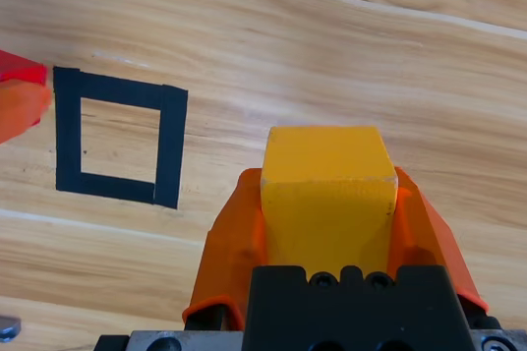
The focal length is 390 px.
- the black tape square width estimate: 4.0in.
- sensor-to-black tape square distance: 11.5in.
